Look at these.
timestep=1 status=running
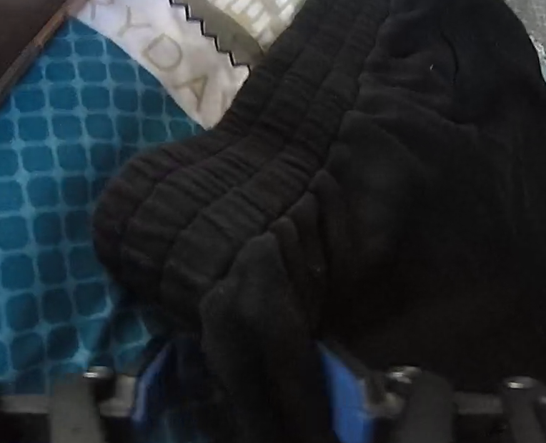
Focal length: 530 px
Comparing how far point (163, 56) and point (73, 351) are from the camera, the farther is point (163, 56).
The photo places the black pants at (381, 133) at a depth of 20.0cm.
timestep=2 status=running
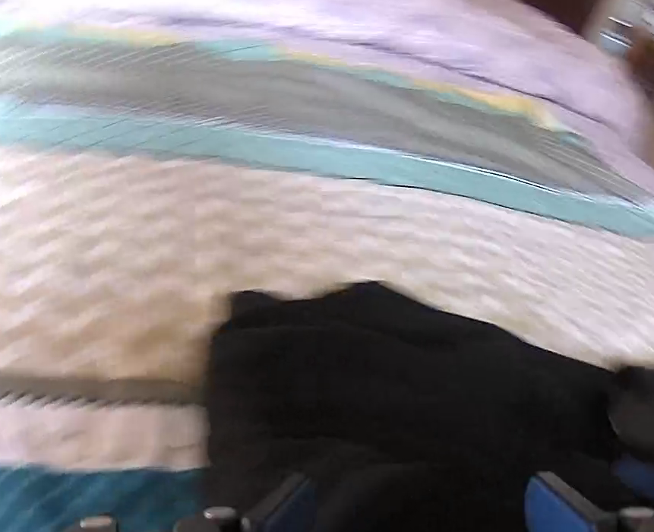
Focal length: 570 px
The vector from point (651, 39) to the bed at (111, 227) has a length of 353.1cm.
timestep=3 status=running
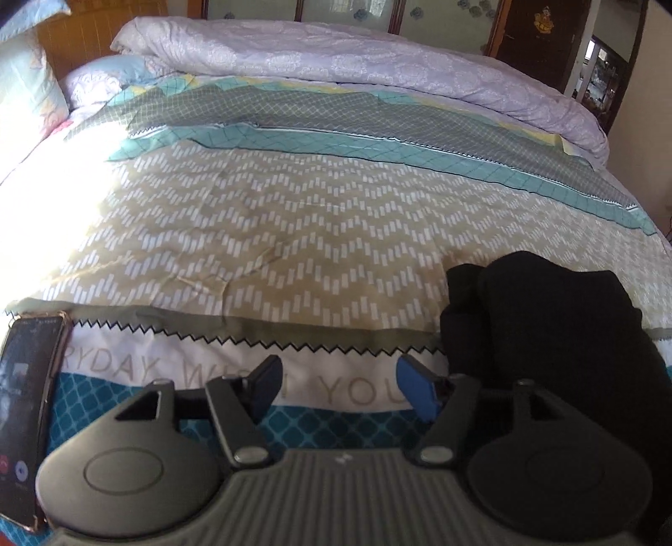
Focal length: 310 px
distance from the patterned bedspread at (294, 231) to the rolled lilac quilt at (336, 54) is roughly 79.1cm
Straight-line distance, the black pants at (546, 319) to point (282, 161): 33.0cm.
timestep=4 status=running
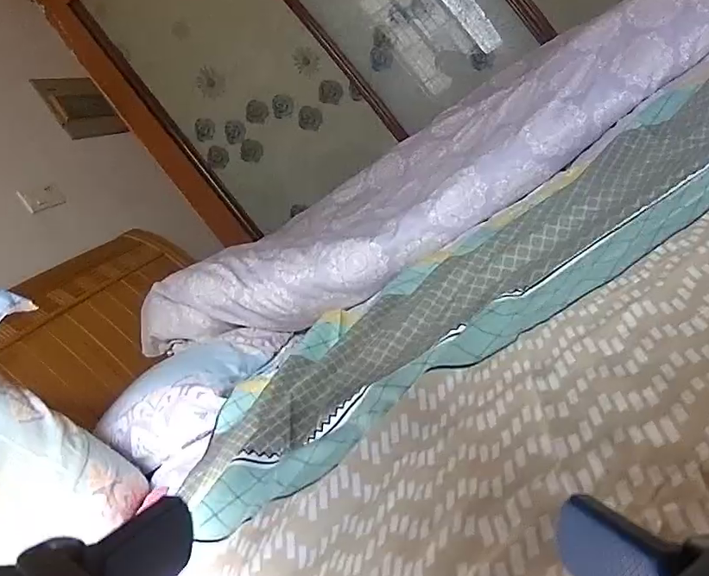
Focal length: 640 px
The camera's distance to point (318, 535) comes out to 37.0cm.
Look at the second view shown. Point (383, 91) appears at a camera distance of 79.7cm.
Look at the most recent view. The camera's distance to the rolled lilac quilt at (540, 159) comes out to 93.7cm.
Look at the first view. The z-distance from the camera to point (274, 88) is 20.5cm.
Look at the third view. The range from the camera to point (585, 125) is 76.9cm.
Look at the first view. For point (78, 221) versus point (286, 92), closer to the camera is point (78, 221).
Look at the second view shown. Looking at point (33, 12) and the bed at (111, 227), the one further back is point (33, 12).
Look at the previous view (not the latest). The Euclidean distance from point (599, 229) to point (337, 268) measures 49.9cm.
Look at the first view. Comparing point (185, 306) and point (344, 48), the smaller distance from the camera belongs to point (185, 306).
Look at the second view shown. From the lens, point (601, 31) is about 262.1cm away.
